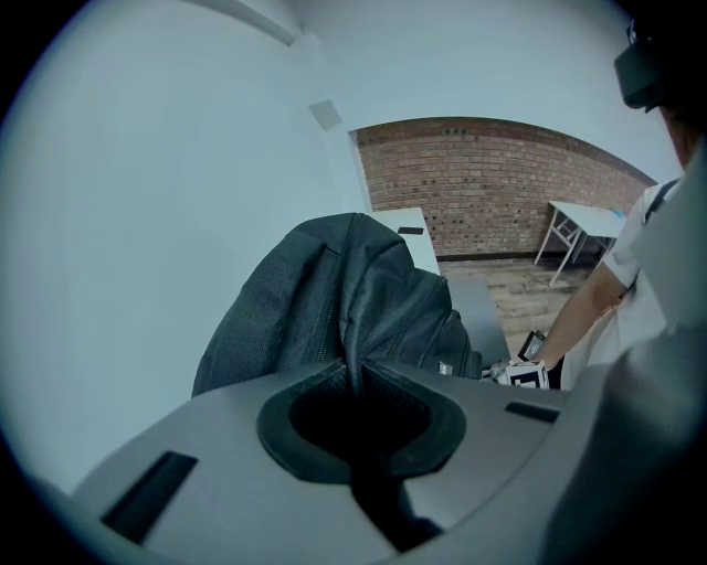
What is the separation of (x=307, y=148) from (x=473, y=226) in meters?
1.607

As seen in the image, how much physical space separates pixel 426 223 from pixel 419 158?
610 mm

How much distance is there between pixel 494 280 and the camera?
4.725 ft

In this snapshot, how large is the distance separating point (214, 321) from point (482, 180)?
6.309 feet

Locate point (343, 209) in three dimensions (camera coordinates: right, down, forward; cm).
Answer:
(-8.1, -53.3, 126.5)

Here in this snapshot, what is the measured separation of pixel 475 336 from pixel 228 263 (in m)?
0.818

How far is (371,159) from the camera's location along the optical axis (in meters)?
1.231

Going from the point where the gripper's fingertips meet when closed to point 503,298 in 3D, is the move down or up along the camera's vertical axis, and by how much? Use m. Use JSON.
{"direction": "down", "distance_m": 0.159}

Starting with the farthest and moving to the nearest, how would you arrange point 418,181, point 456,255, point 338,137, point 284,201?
point 456,255 > point 418,181 > point 338,137 > point 284,201

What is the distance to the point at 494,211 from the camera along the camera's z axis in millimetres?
1268

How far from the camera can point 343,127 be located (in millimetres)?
949

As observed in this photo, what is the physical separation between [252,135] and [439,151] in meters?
1.331

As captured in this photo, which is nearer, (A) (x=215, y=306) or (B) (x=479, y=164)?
(A) (x=215, y=306)

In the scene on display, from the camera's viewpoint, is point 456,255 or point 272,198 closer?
point 272,198

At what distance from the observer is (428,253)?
0.851 m

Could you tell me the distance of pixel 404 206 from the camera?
146.0cm

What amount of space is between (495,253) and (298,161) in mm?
2067

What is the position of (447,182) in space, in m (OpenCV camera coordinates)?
(0.819, -0.814, 1.225)

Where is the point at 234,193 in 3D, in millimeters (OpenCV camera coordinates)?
(-349, -244, 402)

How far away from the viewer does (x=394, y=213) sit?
125.8cm

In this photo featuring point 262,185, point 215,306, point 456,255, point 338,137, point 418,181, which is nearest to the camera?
point 215,306

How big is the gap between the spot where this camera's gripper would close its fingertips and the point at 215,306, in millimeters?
432

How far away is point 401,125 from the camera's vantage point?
3.283ft

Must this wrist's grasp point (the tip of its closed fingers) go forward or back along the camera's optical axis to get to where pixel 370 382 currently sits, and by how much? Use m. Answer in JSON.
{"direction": "back", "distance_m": 0.020}

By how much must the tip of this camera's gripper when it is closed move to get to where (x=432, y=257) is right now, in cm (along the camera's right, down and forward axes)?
(40.4, -15.1, 71.1)

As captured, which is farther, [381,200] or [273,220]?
[381,200]

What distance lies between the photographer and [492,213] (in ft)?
4.227
